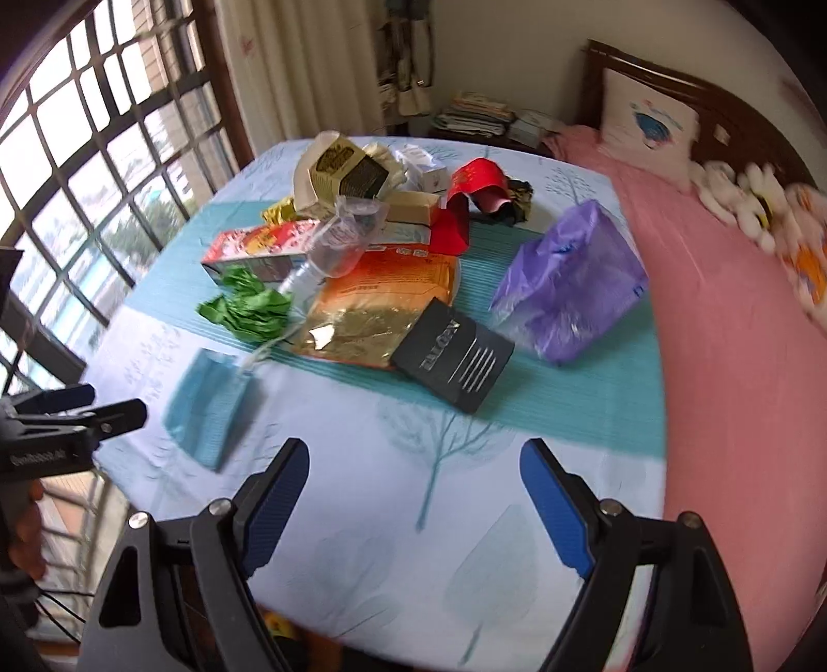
> After a horizontal flip (left swapped with right), which half of the image would the part of the purple bag at [569, 290] be in, right or left?
left
> A vertical line sweeps across the photo from right to left. Which does it reach last, the orange-gold packet at [383, 310] or the blue face mask?
the blue face mask
> When the red packet at [479, 178] and the blue face mask are slid together sideways, which edge of the blue face mask makes contact, right or left?
right
